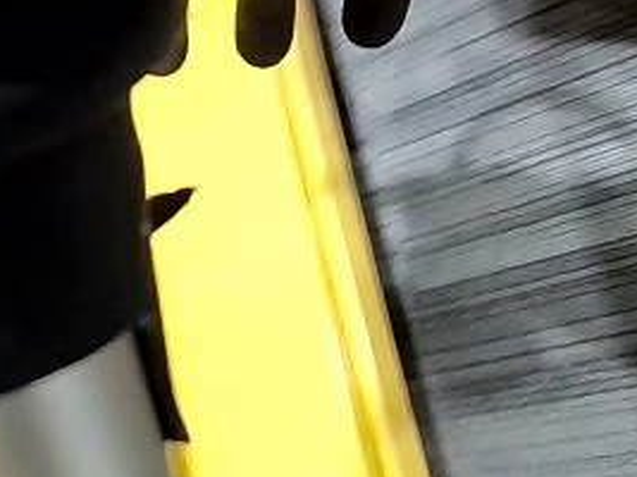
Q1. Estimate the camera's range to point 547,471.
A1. 56 cm

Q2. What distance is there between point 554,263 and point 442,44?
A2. 19 cm

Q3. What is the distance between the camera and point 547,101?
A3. 56 cm

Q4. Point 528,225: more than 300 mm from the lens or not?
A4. Yes

